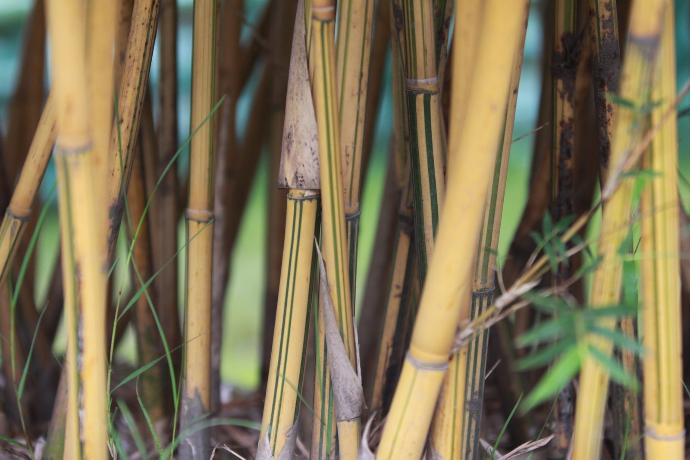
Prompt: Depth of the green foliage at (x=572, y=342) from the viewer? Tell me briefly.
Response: The distance between the lens and the green foliage at (x=572, y=342) is 92.5 cm.

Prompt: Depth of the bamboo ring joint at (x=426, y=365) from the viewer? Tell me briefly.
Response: The distance between the lens and the bamboo ring joint at (x=426, y=365) is 106.3 cm.

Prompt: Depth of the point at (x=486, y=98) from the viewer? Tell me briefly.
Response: The distance between the lens and the point at (x=486, y=98) is 98.2 cm.

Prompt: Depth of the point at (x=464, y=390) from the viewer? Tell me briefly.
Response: The distance between the lens and the point at (x=464, y=390) is 119.7 cm.

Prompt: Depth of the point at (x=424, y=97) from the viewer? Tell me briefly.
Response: The distance between the lens and the point at (x=424, y=97) is 115.8 cm.

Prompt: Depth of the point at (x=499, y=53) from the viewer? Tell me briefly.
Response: The distance between the lens and the point at (x=499, y=53) is 97.4 cm.

